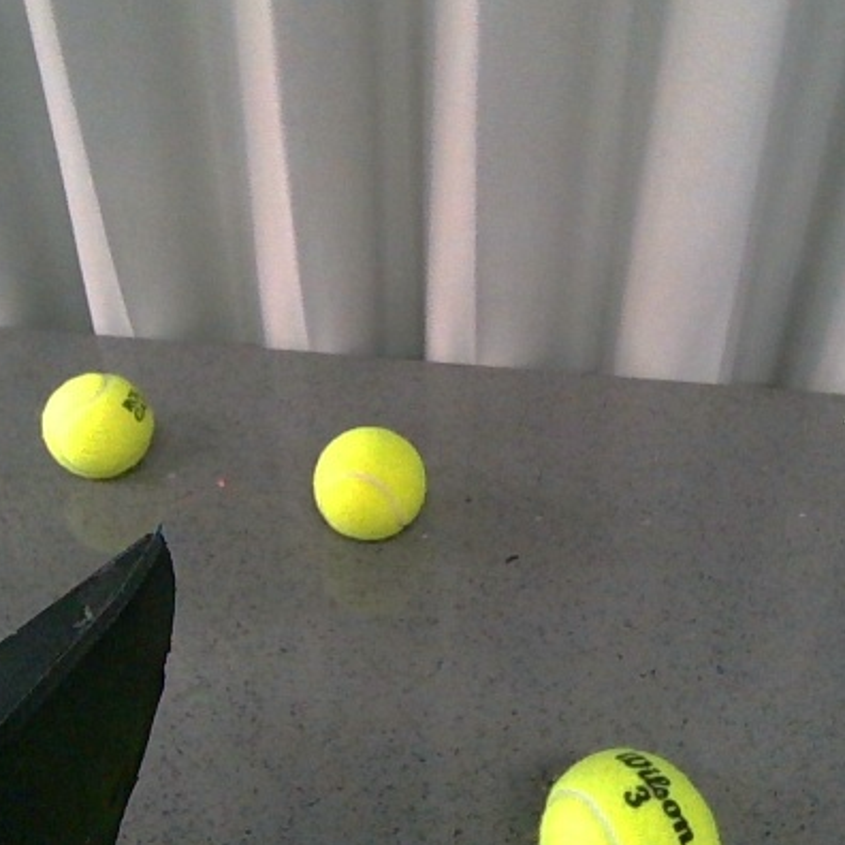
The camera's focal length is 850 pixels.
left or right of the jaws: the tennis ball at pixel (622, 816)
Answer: Pretty sure it's right.
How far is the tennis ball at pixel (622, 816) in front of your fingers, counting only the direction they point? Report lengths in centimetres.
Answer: Estimated 10.6 cm.
